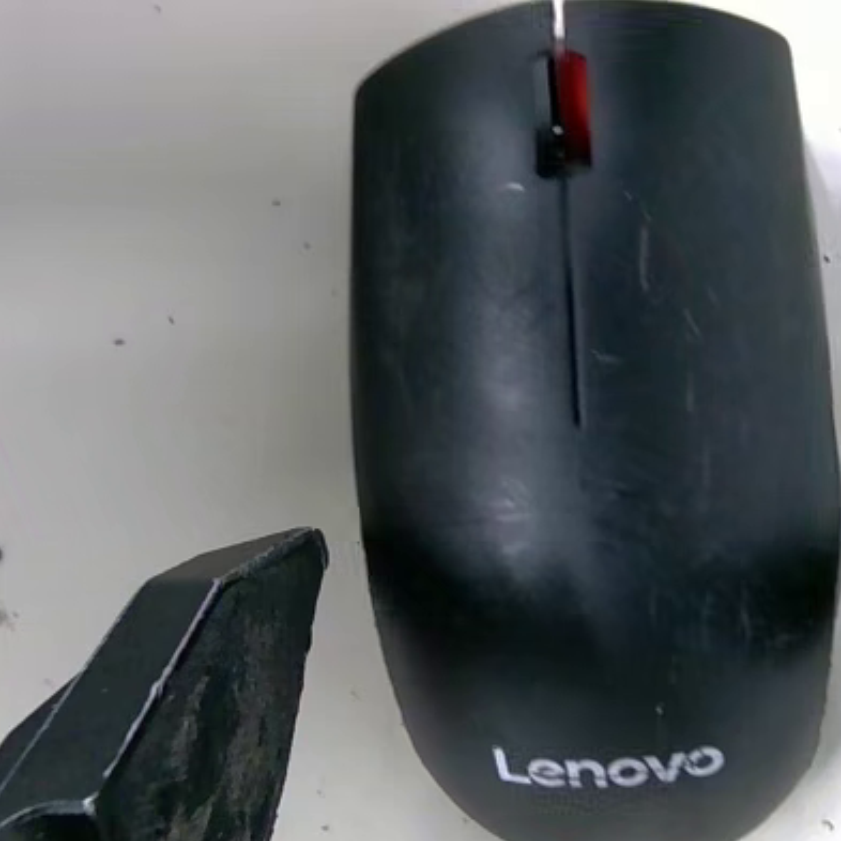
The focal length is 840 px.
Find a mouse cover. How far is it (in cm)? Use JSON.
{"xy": [595, 465], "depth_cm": 9.3}
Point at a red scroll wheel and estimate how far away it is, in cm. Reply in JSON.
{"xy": [574, 90], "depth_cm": 9.9}
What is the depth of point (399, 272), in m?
0.10
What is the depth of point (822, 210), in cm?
12.8
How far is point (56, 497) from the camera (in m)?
0.13
